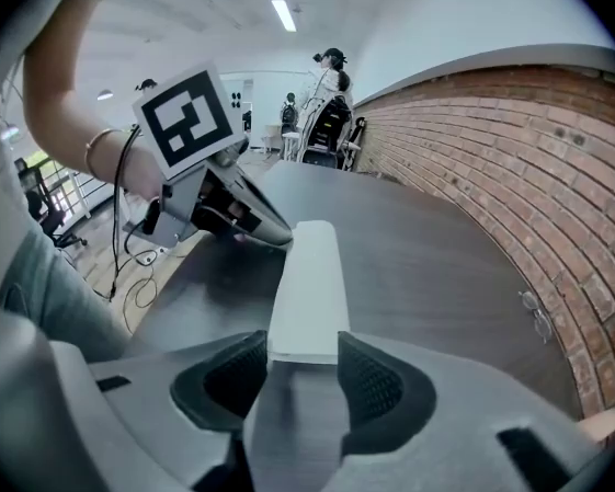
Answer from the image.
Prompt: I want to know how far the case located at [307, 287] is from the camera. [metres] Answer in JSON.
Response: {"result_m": 0.128}

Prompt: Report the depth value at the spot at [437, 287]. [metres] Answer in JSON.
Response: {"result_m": 0.196}

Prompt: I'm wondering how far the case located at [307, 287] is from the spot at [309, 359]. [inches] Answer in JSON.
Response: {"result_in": 2.1}

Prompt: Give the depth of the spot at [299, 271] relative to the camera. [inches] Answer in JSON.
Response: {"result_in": 6.0}

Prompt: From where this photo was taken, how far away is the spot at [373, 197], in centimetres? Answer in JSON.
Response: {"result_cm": 41.1}

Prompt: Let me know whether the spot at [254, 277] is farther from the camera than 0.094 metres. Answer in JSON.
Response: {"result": true}

